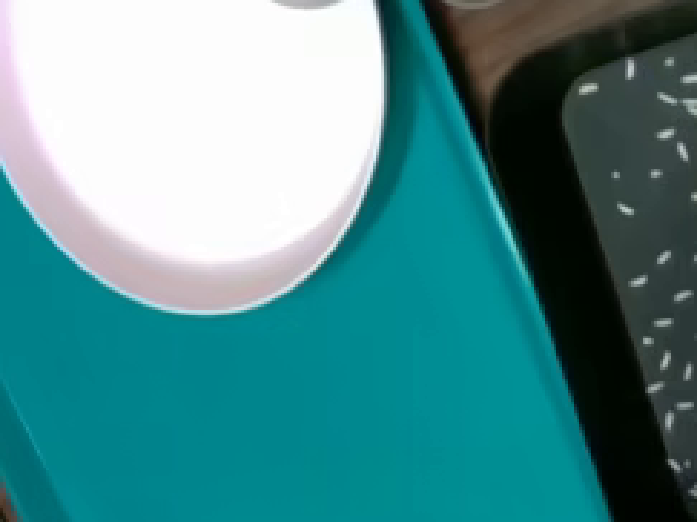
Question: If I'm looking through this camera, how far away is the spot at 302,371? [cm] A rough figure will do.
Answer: Its depth is about 38 cm.

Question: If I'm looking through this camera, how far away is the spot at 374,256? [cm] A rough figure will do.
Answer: Its depth is about 35 cm.

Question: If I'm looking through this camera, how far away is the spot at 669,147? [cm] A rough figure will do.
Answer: Its depth is about 28 cm.

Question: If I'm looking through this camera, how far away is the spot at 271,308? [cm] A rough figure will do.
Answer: Its depth is about 38 cm.

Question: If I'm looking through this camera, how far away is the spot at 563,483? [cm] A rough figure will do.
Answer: Its depth is about 33 cm.

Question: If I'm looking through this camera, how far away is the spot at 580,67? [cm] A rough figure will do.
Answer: Its depth is about 29 cm.

